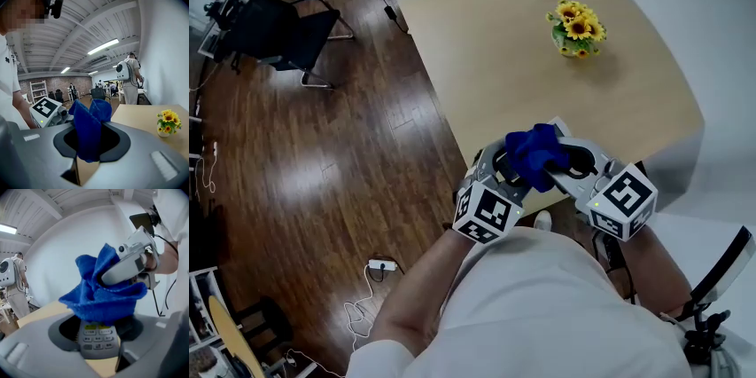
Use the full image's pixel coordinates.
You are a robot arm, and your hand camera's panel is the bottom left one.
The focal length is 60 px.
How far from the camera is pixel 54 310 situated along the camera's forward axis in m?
0.488

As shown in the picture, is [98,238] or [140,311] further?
[98,238]

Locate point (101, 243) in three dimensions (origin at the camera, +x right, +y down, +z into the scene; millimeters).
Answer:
(125, -661, 807)

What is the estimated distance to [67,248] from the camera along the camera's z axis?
92.8 cm

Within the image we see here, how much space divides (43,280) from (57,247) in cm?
94.5

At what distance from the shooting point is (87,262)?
9.7 centimetres

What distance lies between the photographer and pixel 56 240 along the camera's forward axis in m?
0.937

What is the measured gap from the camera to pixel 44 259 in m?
1.092

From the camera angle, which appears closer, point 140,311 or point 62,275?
point 140,311

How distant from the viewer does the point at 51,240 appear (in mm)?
959

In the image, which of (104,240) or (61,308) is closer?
(61,308)

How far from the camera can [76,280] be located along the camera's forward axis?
1.023 meters

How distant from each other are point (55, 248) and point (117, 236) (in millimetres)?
1295

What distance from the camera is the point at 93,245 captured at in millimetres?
839

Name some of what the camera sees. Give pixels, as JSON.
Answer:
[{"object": "remote control", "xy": [97, 339]}]

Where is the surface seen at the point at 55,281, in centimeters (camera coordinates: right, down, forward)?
(-90.3, -4.5, 112.7)

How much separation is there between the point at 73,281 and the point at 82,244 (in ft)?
2.372

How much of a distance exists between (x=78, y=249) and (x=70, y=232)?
466 mm
